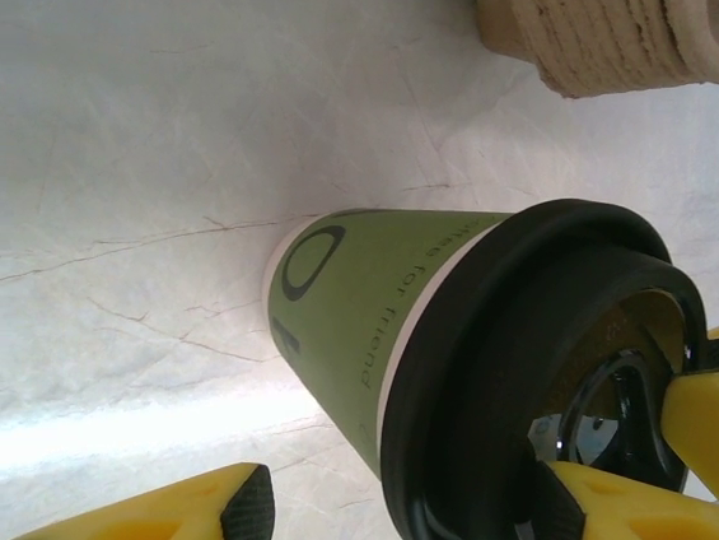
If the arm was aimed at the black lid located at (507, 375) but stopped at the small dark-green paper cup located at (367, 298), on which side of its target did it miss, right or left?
left
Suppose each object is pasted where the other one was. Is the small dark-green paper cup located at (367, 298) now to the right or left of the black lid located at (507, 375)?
right
